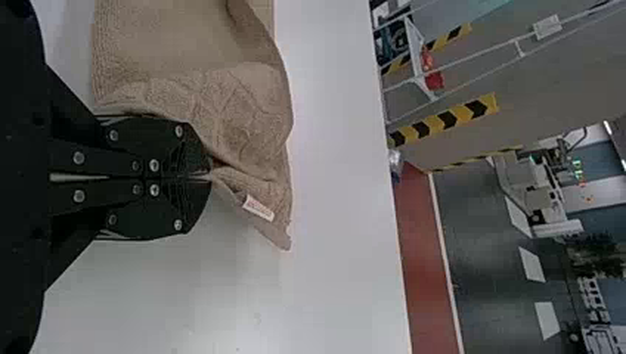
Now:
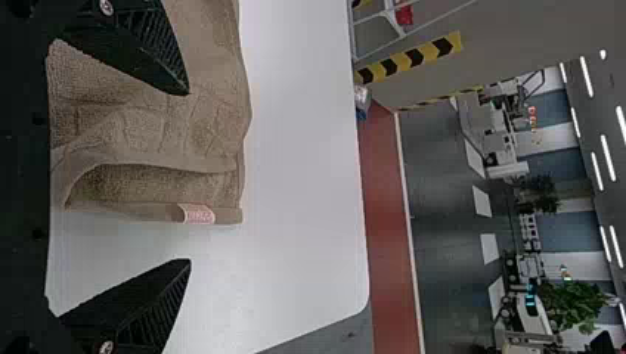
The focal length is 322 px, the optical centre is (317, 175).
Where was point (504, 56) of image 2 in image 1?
[543, 116]
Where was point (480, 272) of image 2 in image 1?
[540, 349]
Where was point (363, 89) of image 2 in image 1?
[396, 152]
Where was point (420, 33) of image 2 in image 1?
[452, 96]
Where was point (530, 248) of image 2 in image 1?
[597, 319]
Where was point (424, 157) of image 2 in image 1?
[463, 217]
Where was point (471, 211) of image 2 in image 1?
[521, 276]
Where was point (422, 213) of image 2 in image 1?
[466, 278]
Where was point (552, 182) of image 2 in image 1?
[612, 241]
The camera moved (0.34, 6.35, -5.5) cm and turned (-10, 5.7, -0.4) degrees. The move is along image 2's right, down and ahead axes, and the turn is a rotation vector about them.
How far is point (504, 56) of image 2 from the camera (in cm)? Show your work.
Match in image 1: (543, 116)
Lens distortion: small
Corrected for the turn = (543, 116) rotated by (10, -5.7, 0.4) degrees = (508, 63)
Parallax in y = 63 - 56 = 7 px, too small to triangulate
Estimated depth ~ 218.9 cm
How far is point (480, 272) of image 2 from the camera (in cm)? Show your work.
Match in image 1: (540, 349)
Lens distortion: small
Corrected for the turn = (540, 349) rotated by (10, -5.7, 0.4) degrees = (481, 276)
Parallax in y = 276 - 272 = 4 px, too small to triangulate
Estimated depth ~ 535.1 cm
